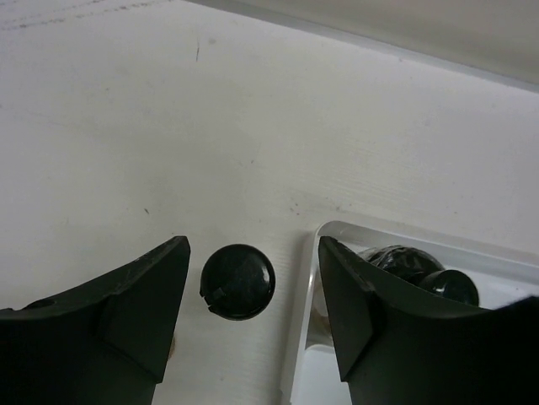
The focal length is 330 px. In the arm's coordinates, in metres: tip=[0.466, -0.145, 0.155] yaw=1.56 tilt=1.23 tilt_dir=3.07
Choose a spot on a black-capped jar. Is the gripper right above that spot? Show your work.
Black-capped jar: at (238, 281)
Where the gripper would land: (244, 258)
Error right in the picture ≈ -0.004 m
Error up in the picture ≈ -0.013 m
Picture right, in the arm's axes = (cos(yaw), sin(yaw)) = (cos(1.56), sin(1.56)) = (0.011, 1.000)
Picture up, in the arm's axes = (-sin(yaw), cos(yaw)) = (-1.000, 0.011)
Move = error right × picture right + error up × picture up = -0.004 × (0.011, 1.000) + (-0.013) × (-1.000, 0.011) = (0.013, -0.004) m
Target = tip + move = (0.466, -0.145) + (0.013, -0.004) = (0.479, -0.149) m
Length of the move = √(0.013² + (-0.004)²) = 0.014 m
Lined up (within 0.02 m)? 0.014 < 0.02, so yes
